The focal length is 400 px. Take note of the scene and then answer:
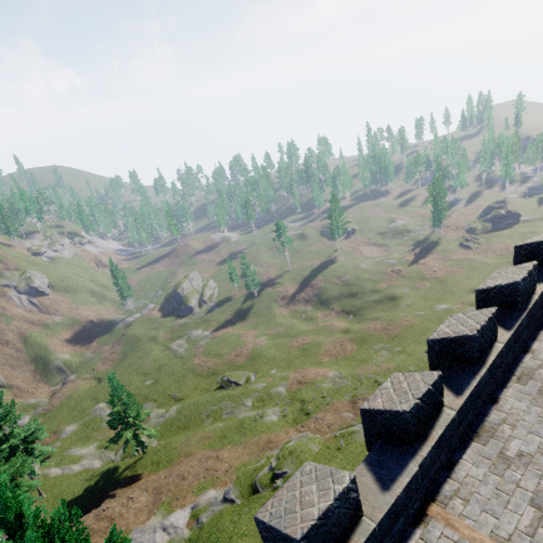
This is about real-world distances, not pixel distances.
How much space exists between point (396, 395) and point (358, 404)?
3677 cm

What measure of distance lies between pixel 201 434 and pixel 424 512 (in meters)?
40.2

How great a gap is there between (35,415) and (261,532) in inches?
2746

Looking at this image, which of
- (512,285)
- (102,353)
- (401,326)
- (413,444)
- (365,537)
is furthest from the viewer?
(102,353)

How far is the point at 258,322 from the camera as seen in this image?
254ft

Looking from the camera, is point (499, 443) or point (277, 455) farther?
point (277, 455)

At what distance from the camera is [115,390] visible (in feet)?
127

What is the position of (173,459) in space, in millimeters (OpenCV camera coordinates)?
(-9756, 19280, 40567)

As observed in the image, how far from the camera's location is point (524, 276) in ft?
34.0

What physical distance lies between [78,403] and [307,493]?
67257mm

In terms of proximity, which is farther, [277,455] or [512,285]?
[277,455]

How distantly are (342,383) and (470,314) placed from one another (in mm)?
39670

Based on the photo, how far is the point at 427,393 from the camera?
746 centimetres

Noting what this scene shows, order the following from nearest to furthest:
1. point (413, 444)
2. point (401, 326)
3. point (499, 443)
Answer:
point (413, 444) < point (499, 443) < point (401, 326)

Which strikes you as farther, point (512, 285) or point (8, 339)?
point (8, 339)

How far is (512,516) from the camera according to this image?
6.68 m

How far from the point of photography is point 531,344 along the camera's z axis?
10663 millimetres

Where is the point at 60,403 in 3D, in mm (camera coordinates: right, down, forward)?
(-32568, 20964, 64571)

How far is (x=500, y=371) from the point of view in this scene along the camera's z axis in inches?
375

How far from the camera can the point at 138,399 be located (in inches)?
2389

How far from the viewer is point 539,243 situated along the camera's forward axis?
12158 mm

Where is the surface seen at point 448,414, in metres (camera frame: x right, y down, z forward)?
(3.69, 3.00, 7.88)

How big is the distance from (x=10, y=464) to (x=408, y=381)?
36956 mm
